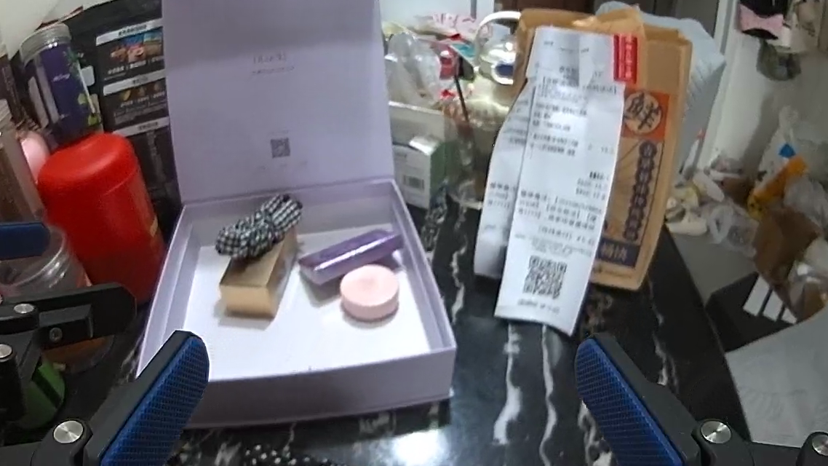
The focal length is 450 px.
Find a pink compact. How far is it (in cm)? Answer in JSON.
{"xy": [371, 285], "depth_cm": 37.5}
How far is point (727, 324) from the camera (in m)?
1.022
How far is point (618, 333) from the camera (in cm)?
34.4
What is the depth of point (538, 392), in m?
0.304
